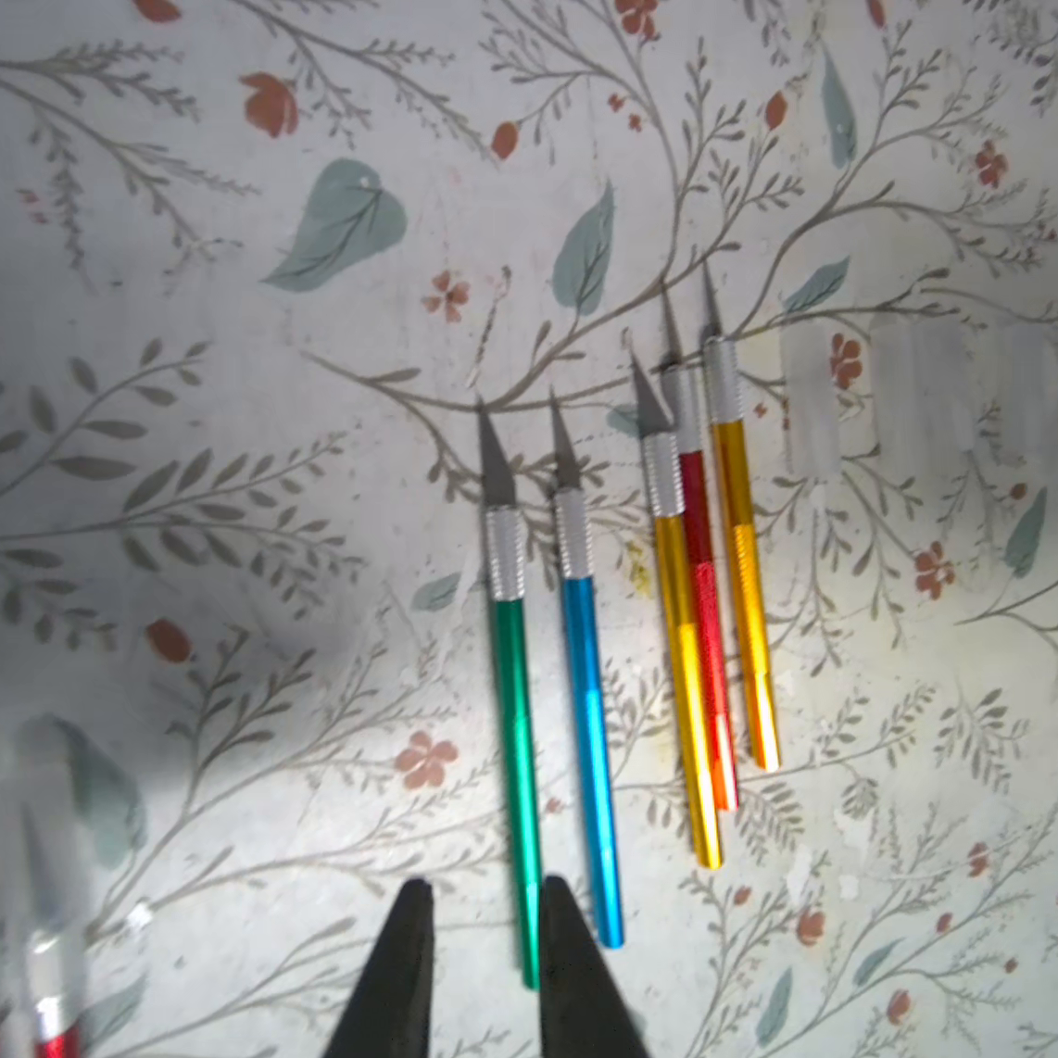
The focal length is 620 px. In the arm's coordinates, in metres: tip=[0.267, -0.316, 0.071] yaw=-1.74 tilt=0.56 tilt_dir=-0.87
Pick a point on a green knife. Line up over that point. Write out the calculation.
Green knife: pixel (513, 734)
Spot straight below the gripper: (393, 782)
Offset right in the picture ~ 0.027 m
Offset up in the picture ~ 0.009 m
Picture right, in the arm's axes = (cos(yaw), sin(yaw)) = (cos(-1.74), sin(-1.74)) = (-0.168, -0.986)
Picture up, in the arm's axes = (-sin(yaw), cos(yaw)) = (0.986, -0.168)
Move = offset right * picture right + offset up * picture up = 0.027 * (-0.168, -0.986) + 0.009 * (0.986, -0.168) = (0.004, -0.028) m
Goal = tip + move = (0.267, -0.316) + (0.004, -0.028) = (0.271, -0.344) m
Length of the move = sqrt(0.004**2 + (-0.028)**2) = 0.028 m
Lined up before the move (within 0.02 m)? 0.028 >= 0.02, so no
